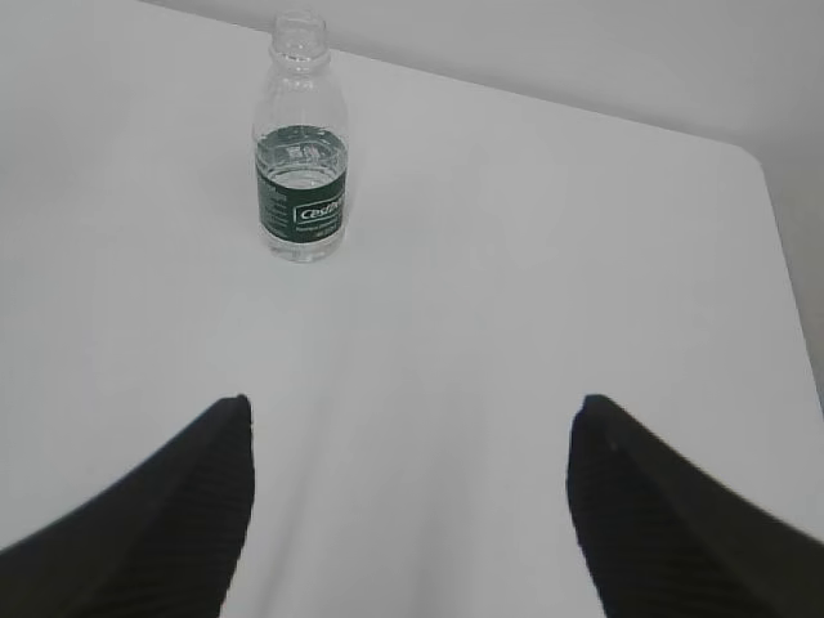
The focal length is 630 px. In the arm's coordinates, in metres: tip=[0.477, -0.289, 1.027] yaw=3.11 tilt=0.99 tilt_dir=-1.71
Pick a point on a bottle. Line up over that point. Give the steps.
Bottle: at (299, 131)
Going straight down, the gripper lands at: (325, 588)
Gap right in the picture: about -0.036 m
Gap up in the picture: about 0.239 m
Picture right, in the arm's axes = (cos(yaw), sin(yaw)) = (cos(3.11), sin(3.11)) = (-1.000, 0.032)
Picture up, in the arm's axes = (-sin(yaw), cos(yaw)) = (-0.032, -1.000)
Move = gap right * picture right + gap up * picture up = -0.036 * (-1.000, 0.032) + 0.239 * (-0.032, -1.000) = (0.028, -0.240) m
Goal = tip + move = (0.477, -0.289) + (0.028, -0.240) = (0.505, -0.529) m
Distance to move = sqrt(0.028^2 + (-0.240)^2) = 0.242 m
Lined up before moving (within 0.02 m)? 0.242 >= 0.02, so no
